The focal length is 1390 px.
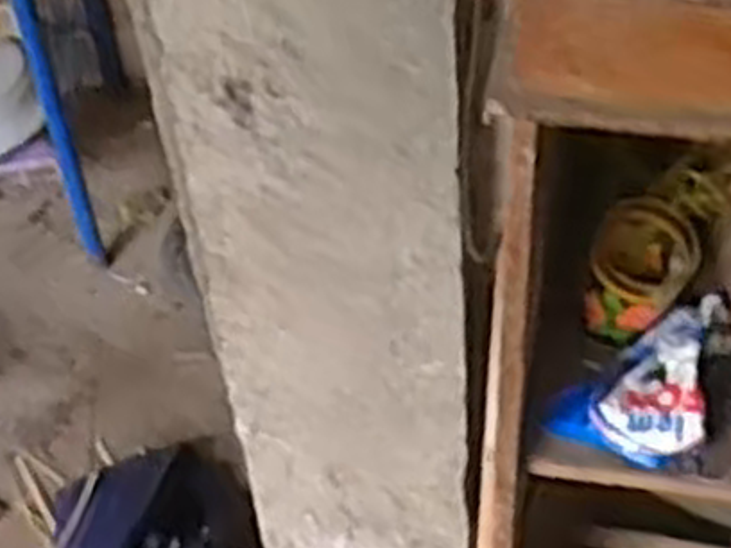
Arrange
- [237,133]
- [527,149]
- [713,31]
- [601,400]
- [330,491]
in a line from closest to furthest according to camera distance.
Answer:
[713,31], [527,149], [601,400], [237,133], [330,491]

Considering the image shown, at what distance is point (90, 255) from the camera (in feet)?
6.672

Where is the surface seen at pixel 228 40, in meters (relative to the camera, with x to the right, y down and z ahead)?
(-0.097, -0.165, 1.000)

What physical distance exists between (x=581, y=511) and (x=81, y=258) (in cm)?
111.6

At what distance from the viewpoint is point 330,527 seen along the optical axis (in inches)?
56.99

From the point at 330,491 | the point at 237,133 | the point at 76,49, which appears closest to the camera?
the point at 237,133

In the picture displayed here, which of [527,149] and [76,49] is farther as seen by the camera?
[76,49]

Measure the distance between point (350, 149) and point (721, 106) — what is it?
44.8 cm

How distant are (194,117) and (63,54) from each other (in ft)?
3.468

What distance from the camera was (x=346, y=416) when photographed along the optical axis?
1.298 m

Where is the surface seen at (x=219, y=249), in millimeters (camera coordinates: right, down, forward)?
(-122, -20, 1166)

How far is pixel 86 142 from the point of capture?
209.9 centimetres

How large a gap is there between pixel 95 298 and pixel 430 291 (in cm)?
100.5

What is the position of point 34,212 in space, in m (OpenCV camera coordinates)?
(-0.473, -0.088, 2.000)

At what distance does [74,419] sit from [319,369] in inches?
27.72

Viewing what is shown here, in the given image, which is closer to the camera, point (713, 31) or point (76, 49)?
point (713, 31)

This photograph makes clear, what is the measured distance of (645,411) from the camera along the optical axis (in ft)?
2.848

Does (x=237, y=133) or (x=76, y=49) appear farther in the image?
(x=76, y=49)

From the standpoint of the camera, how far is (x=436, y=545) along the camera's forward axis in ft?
4.752

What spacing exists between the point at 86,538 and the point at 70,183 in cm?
54.3

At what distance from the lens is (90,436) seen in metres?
1.842

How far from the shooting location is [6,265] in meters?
2.029

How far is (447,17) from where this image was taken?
0.957m
